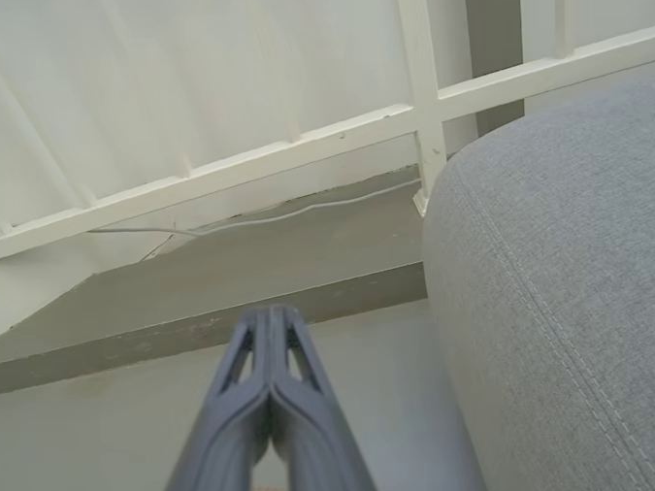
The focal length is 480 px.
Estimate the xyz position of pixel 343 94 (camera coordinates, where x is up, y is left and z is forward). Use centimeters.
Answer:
(30.1, -3.0, 99.1)

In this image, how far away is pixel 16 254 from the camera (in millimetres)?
890

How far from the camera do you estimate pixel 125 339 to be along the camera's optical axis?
79.2cm

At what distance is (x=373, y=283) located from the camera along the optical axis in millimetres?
761

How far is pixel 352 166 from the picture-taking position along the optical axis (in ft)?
3.366

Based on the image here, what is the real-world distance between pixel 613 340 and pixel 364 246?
58.4 centimetres

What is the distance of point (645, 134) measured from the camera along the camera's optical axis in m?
0.344

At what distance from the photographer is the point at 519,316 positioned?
11.57 inches

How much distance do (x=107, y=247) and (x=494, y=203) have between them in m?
0.896

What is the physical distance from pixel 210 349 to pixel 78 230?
0.334 m

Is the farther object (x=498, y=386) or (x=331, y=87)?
(x=331, y=87)

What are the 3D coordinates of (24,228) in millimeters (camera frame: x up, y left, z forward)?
(35, 569, 820)

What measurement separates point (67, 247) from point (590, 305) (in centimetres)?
99.1

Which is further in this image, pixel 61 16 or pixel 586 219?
pixel 61 16

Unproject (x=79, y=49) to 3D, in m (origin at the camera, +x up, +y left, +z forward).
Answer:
(0.386, 0.484, 0.886)

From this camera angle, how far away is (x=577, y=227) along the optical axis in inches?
11.96

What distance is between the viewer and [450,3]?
0.946m

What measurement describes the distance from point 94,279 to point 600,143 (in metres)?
0.962

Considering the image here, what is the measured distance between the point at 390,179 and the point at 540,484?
2.605 ft

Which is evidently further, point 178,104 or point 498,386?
point 178,104

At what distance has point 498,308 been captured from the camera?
1.038 feet
